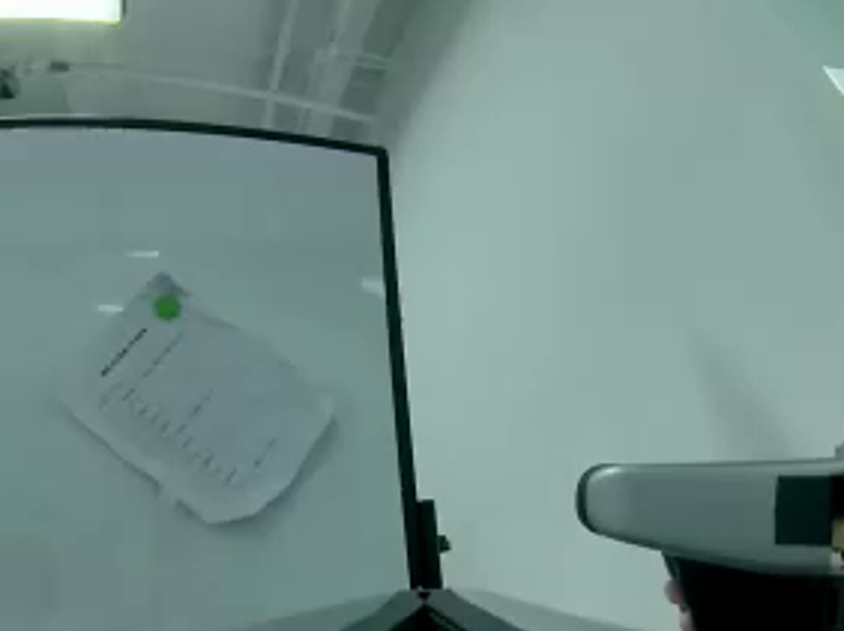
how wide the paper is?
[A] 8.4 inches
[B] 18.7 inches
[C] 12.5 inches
A
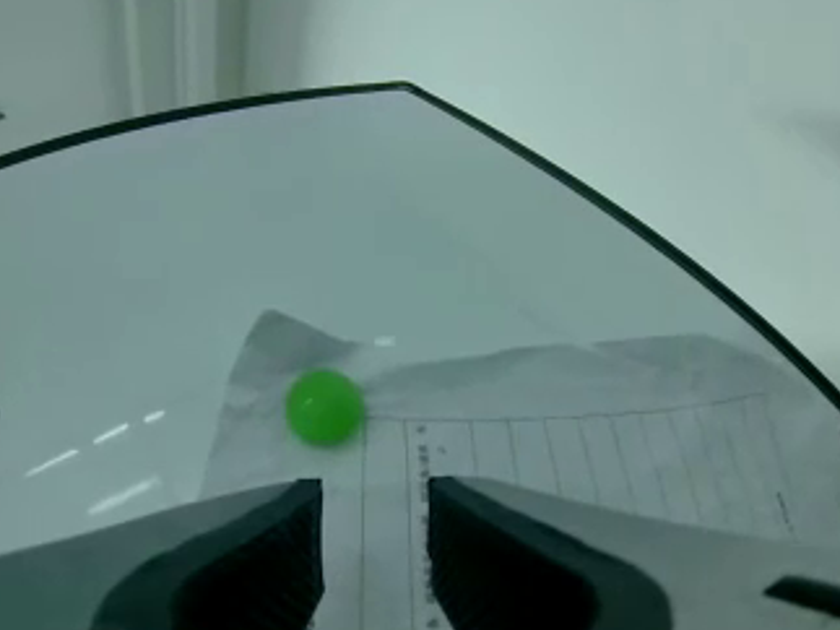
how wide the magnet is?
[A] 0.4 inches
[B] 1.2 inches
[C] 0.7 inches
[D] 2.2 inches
B
